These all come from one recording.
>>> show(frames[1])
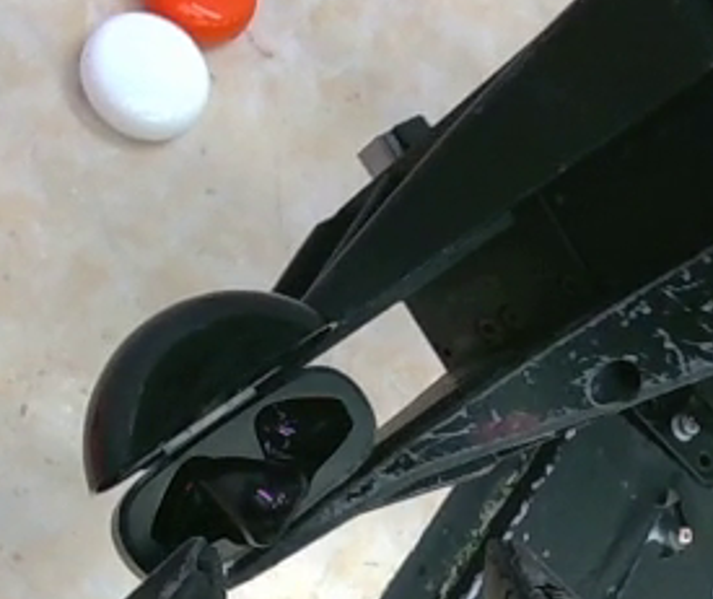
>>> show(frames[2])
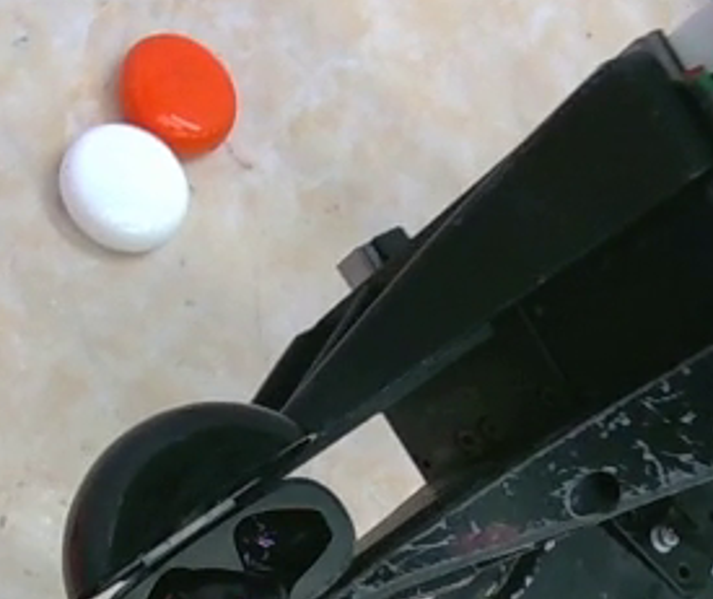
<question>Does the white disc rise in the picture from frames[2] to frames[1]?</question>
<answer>yes</answer>
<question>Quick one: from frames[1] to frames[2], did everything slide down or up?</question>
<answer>down</answer>
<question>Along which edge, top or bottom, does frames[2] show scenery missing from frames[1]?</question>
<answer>top</answer>
